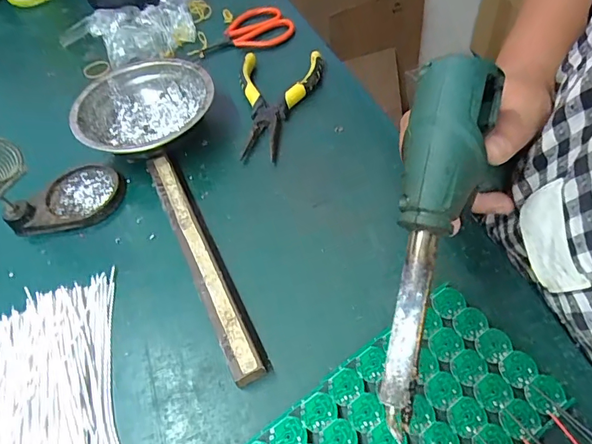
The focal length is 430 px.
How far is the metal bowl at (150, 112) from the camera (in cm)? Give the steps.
Opposite edges: (70, 129), (213, 83)
Real size ≈ 14.4 cm
Apparent size = √((213 − 70)² + (129 − 83)²) = 150 px
Depth = focal length × real size / apparent size = 430 × 14.4 / 150 = 41.3 cm
